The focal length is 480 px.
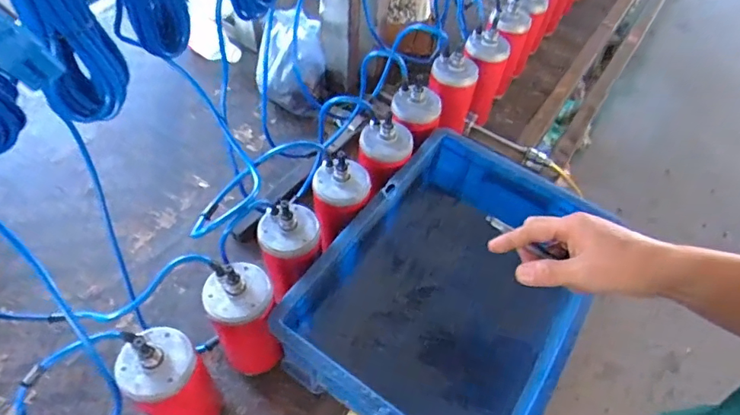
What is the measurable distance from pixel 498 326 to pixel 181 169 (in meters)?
0.60

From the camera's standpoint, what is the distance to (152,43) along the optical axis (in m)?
0.49

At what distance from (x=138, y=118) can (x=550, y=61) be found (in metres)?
0.89

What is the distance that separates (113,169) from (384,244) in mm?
474

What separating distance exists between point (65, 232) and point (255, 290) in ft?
1.34

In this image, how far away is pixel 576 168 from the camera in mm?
1891

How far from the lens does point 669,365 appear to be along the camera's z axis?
1465 millimetres

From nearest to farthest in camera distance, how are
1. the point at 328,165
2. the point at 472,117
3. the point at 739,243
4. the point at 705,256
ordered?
the point at 705,256 < the point at 328,165 < the point at 472,117 < the point at 739,243

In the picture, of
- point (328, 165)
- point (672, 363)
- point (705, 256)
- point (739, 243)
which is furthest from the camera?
point (739, 243)

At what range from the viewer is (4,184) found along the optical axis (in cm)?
78.2

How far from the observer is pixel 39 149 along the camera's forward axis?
0.83 meters

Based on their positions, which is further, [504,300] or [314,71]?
[314,71]

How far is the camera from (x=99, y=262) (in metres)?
0.72

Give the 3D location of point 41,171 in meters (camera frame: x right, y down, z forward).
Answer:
(-0.550, -0.061, 0.806)

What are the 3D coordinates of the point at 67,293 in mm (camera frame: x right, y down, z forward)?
(-429, 123, 684)

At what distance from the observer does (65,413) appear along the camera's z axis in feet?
1.97

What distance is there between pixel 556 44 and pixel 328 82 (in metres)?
0.56

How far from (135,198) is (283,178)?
0.803ft

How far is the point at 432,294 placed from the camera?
82.9 centimetres

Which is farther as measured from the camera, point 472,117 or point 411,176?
point 472,117

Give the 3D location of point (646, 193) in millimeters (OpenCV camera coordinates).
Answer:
(1096, -56, 1908)

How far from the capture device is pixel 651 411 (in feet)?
4.61

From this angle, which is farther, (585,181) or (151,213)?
(585,181)
